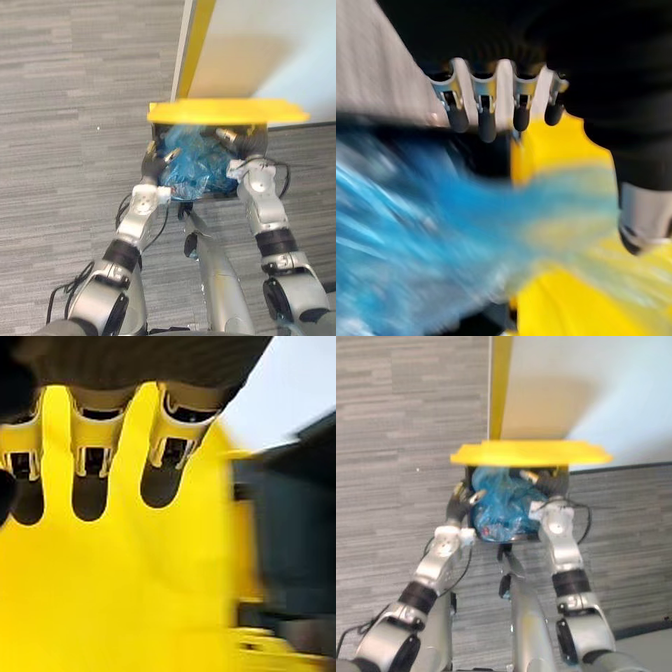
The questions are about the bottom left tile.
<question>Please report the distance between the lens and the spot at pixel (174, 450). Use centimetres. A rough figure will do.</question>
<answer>15 centimetres</answer>
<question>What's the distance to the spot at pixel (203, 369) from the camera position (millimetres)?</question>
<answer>91 millimetres</answer>
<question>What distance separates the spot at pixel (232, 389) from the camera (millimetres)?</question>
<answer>115 millimetres</answer>
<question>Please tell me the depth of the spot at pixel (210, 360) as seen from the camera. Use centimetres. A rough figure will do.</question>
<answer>9 centimetres</answer>
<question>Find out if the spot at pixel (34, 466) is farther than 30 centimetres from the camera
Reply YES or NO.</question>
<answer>NO</answer>
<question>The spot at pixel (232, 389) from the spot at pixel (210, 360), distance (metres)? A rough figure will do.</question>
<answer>0.03 metres</answer>
